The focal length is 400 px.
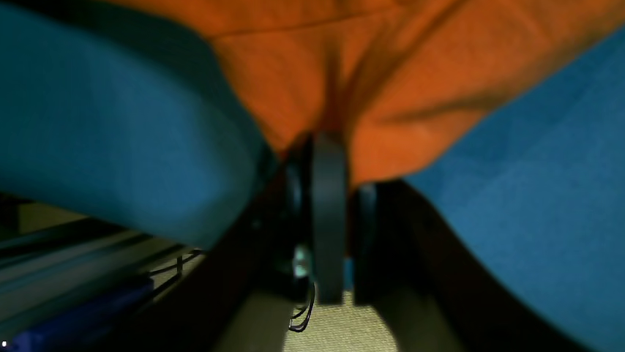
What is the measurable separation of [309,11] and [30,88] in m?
0.162

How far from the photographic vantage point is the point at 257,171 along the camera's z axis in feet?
0.594

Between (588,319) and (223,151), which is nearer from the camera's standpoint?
(588,319)

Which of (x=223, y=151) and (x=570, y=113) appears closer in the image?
(x=570, y=113)

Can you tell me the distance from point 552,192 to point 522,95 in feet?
0.123

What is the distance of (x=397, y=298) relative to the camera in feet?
0.274

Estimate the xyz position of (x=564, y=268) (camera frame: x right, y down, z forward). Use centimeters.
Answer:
(9.5, 3.5, 14.4)

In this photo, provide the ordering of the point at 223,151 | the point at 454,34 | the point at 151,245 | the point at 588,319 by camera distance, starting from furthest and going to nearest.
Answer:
the point at 151,245 → the point at 223,151 → the point at 588,319 → the point at 454,34

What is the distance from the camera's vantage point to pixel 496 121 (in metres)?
0.146

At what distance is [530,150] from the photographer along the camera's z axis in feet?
0.469

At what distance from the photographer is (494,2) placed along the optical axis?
0.114 meters

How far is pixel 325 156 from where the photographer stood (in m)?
0.097

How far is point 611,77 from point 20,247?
0.421 metres

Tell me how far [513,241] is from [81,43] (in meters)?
0.214

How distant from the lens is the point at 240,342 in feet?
0.210

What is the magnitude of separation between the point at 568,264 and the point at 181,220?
16.7 centimetres

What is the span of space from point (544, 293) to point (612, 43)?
3.67 inches

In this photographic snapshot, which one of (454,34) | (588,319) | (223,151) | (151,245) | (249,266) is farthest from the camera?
(151,245)

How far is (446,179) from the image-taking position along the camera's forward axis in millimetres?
153

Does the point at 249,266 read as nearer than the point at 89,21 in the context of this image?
Yes

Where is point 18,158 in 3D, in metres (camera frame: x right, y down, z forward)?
(-0.156, -0.009, 0.225)

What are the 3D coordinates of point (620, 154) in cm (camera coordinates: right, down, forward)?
(10.9, -0.8, 13.4)

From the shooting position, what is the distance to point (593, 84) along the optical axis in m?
0.134
